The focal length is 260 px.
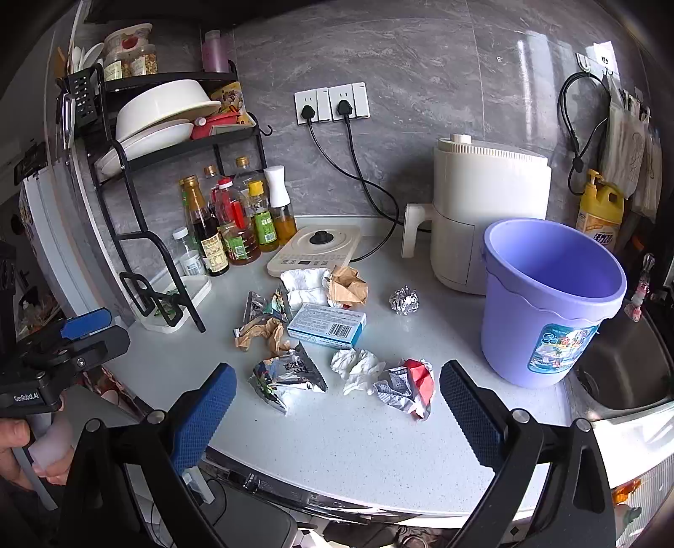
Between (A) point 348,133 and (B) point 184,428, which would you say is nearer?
(B) point 184,428

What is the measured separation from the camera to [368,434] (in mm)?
259

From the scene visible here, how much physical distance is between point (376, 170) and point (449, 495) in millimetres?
629

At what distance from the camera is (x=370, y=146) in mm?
539

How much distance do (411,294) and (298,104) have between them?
0.514 metres

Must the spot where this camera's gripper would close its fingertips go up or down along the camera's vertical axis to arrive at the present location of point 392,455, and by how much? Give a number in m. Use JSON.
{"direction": "down", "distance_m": 0.143}

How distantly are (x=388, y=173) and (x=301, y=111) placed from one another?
263mm

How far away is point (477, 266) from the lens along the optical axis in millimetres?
379

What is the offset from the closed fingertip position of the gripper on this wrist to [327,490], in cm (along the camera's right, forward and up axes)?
(-1.1, 7.9, -17.1)

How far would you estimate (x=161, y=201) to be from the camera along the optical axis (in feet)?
1.656

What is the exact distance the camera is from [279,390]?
294 millimetres

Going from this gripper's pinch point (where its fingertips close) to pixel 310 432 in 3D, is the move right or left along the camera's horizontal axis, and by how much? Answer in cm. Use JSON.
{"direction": "left", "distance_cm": 3.1}

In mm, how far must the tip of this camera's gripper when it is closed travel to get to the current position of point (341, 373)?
206

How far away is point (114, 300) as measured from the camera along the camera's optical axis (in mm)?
487

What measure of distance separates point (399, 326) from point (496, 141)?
0.469 metres

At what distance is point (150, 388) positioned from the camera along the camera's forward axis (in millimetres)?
328

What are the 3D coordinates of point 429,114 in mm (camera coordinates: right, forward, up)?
(205, 449, 384)

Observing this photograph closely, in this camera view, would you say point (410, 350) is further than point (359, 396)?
Yes

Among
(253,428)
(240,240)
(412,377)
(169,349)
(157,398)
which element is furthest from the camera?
(240,240)

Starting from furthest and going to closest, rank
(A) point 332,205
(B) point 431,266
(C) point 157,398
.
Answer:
(A) point 332,205 > (B) point 431,266 > (C) point 157,398

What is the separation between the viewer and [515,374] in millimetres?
251

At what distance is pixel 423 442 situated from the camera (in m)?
0.238

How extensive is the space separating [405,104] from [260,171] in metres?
0.408

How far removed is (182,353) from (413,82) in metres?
0.715

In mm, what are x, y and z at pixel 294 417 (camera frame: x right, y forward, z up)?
(-51, 286, -157)

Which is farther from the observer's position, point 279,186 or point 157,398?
point 279,186

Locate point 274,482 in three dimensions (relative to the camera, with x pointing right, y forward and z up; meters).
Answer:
(-0.075, 0.240, -0.231)
